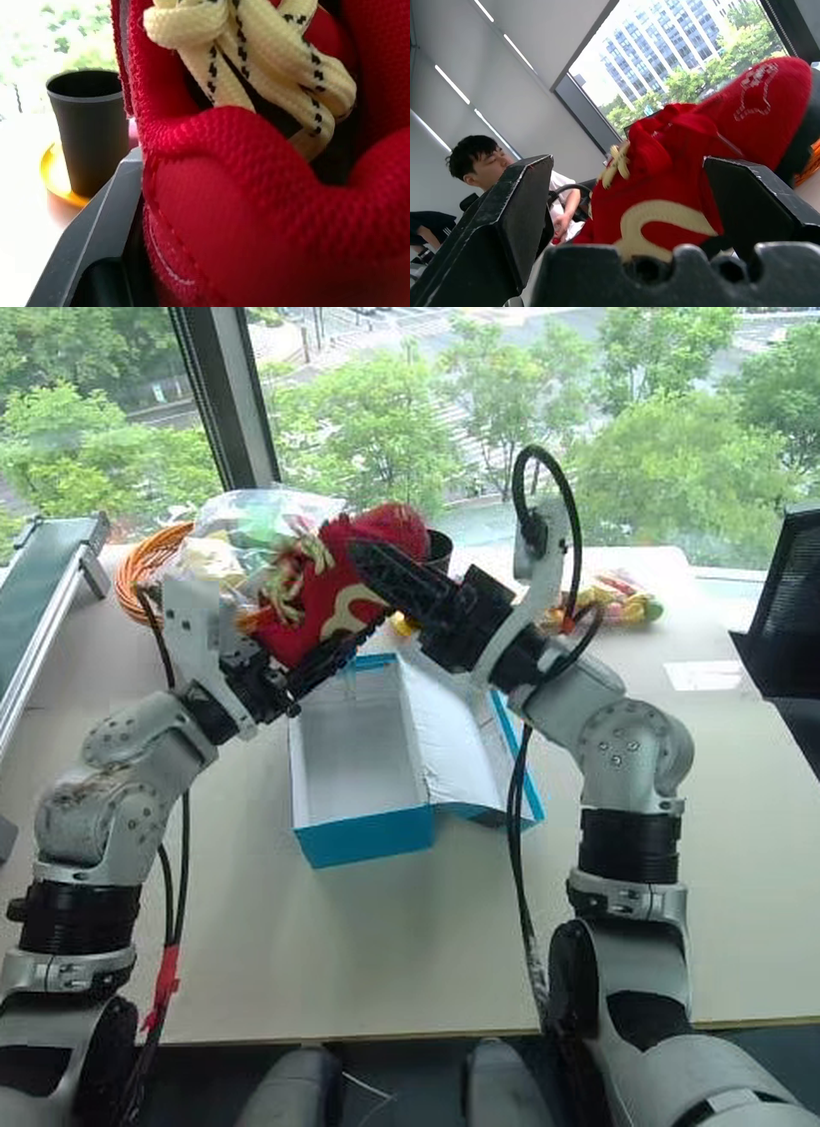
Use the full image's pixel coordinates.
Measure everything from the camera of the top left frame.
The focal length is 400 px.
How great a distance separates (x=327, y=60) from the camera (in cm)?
6.0

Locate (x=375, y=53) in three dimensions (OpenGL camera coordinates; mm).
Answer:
(28, 16, -61)

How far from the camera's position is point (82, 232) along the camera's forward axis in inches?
2.69

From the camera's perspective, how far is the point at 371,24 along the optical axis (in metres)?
0.060

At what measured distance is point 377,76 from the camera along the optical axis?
0.201 feet

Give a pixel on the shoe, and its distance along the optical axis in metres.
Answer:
(297,188), 0.053 metres

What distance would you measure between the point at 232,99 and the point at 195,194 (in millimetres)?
16

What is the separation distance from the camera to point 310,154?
2.63 inches

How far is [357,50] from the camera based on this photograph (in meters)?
0.064

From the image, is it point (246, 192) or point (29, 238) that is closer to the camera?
point (246, 192)

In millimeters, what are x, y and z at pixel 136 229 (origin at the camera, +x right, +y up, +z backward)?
(-12, -13, -69)

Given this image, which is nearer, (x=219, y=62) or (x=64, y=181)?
(x=219, y=62)

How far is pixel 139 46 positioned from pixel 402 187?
4.6cm

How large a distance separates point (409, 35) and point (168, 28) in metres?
0.037

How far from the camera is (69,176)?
0.423 m

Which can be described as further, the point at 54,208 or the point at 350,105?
the point at 54,208

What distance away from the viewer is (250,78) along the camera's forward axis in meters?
0.061

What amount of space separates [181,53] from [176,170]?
18 millimetres

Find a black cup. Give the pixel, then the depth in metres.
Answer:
(88, 125), 0.372 metres
